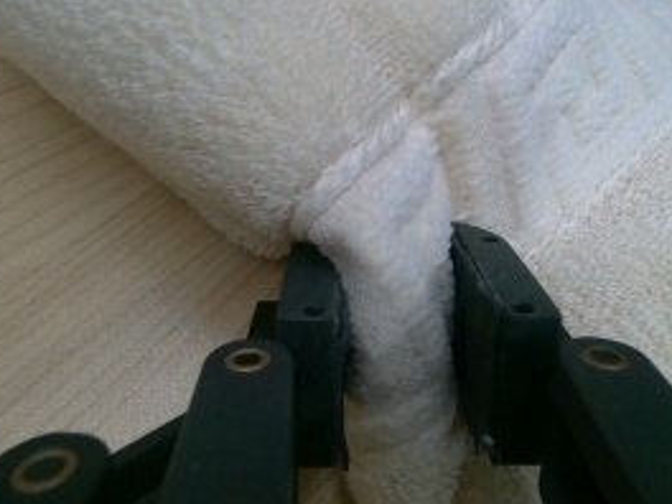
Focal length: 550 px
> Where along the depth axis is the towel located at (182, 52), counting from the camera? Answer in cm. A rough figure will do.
8
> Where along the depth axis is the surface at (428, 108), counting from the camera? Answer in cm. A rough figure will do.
10
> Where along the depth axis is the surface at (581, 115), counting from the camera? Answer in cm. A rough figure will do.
12
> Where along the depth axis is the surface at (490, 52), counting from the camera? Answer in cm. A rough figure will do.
10
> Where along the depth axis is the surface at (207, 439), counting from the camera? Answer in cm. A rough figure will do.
6
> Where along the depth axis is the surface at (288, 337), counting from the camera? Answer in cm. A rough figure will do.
7
